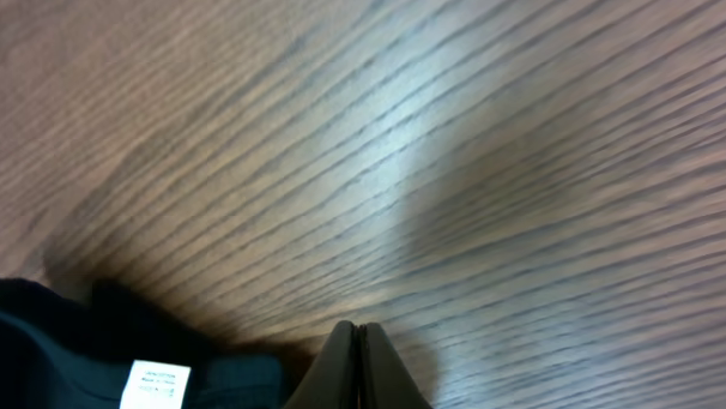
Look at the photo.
Range to the surface at column 168, row 34?
a: 189mm
b: 82mm
c: 54mm
d: 124mm
a
what's the real distance the surface at column 349, row 208 to the surface at column 351, row 295
a: 46mm
b: 23mm
a
How far away does the surface at column 180, row 311 sit from the point where this was shot?
a: 224mm
b: 356mm
a
The surface at column 472, row 91 is how far from the camera?
a: 99mm
b: 35mm
c: 166mm
d: 59mm
c
